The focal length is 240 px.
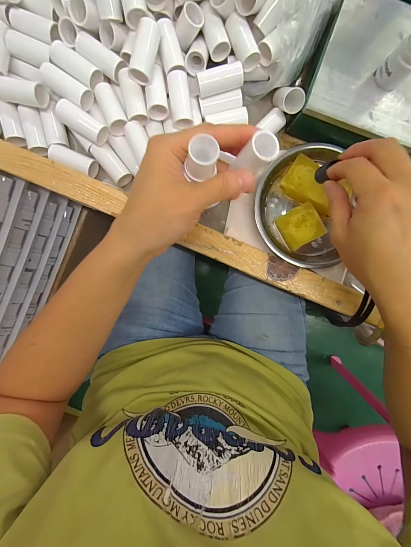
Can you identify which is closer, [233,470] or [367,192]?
[367,192]

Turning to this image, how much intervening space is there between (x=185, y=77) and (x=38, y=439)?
0.364 metres

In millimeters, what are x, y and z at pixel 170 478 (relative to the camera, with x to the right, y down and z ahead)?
(-26, 156, 184)

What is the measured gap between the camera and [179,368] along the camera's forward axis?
1.069 ft

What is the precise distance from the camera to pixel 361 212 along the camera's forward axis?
0.610ft

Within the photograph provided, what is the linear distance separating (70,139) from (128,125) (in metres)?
0.078

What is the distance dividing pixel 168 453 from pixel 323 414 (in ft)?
3.147

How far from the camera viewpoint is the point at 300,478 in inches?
7.92

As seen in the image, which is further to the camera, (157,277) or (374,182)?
(157,277)

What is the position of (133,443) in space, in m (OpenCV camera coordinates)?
(-0.061, 0.144, 0.206)

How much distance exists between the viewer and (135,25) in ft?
0.734

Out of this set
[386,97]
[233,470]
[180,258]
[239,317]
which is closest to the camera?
[233,470]

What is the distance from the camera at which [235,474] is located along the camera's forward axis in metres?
0.200

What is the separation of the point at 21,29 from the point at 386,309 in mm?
433

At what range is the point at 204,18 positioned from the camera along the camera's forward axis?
9.35 inches

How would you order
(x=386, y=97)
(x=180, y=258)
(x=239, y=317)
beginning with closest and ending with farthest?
(x=386, y=97)
(x=239, y=317)
(x=180, y=258)

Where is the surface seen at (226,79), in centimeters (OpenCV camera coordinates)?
(2.1, -19.3, 24.1)

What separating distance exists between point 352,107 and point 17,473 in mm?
416

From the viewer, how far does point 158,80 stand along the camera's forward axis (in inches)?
9.50

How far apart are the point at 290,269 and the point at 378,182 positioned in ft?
0.367

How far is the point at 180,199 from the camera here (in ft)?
0.565

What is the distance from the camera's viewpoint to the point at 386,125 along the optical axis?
231 mm

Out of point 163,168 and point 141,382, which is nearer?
point 163,168
